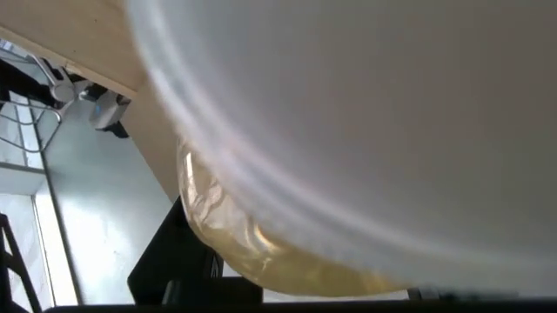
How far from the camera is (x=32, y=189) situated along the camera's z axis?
214.7 centimetres

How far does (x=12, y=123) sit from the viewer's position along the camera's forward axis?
7.702ft

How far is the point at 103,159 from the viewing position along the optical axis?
1.870 m

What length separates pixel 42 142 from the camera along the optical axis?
241.5 cm

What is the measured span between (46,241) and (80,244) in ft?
1.372

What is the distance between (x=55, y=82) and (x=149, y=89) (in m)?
1.369

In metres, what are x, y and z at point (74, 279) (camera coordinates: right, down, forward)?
(-1.185, 0.717, 1.629)

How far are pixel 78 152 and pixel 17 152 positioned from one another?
63.2 centimetres

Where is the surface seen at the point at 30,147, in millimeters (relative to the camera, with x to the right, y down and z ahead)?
(-2054, -75, 2326)

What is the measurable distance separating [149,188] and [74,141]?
1094mm

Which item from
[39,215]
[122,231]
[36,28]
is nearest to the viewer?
[36,28]

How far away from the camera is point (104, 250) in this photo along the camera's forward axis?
1.581 meters

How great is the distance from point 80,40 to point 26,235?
221.5 cm

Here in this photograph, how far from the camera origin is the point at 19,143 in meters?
2.292

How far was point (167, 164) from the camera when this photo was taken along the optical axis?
43.0cm

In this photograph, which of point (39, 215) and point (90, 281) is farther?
point (39, 215)

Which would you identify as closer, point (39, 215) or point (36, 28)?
point (36, 28)

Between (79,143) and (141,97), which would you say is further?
(79,143)

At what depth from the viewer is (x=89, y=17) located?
0.454 m

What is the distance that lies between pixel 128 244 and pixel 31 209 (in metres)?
1.202

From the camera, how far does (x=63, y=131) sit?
90.56 inches

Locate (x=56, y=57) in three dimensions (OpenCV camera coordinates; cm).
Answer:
(-36.9, -16.4, 46.5)

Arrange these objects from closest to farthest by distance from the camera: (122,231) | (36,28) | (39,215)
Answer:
1. (36,28)
2. (122,231)
3. (39,215)
